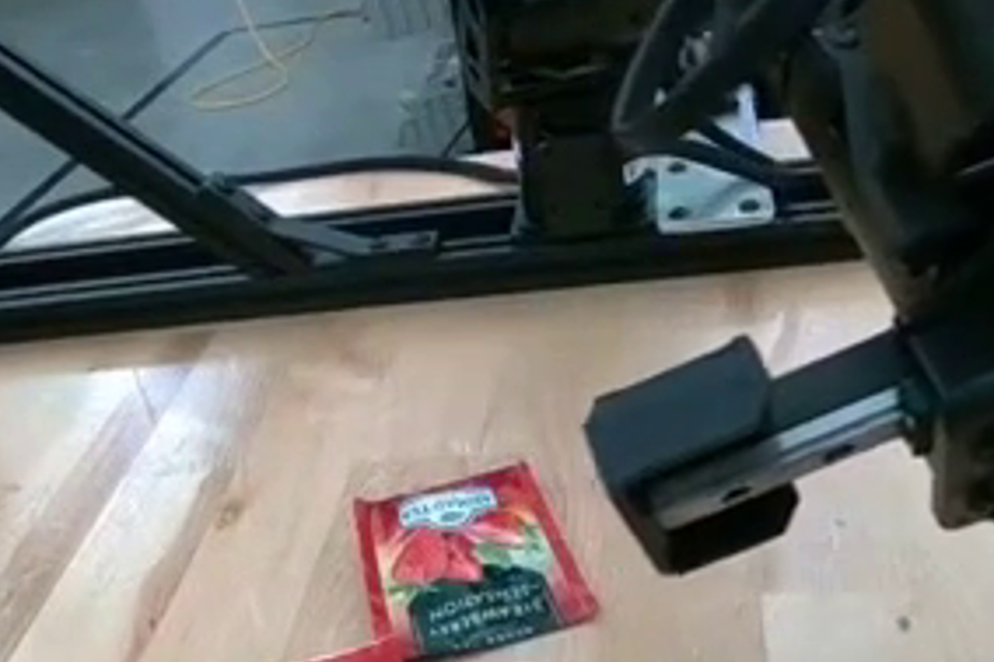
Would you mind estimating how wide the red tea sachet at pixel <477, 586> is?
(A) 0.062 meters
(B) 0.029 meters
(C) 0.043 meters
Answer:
(A) 0.062 meters
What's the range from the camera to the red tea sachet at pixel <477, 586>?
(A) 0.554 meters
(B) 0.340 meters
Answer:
(B) 0.340 meters
